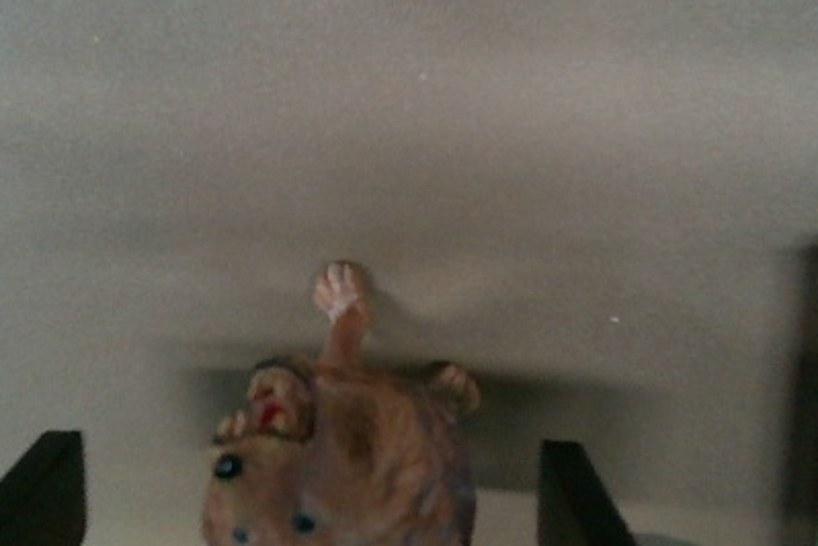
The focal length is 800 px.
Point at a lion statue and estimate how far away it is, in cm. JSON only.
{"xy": [341, 518], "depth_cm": 10.7}
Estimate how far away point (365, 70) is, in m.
0.13
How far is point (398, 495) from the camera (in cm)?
10.9
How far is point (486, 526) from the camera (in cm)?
16.0
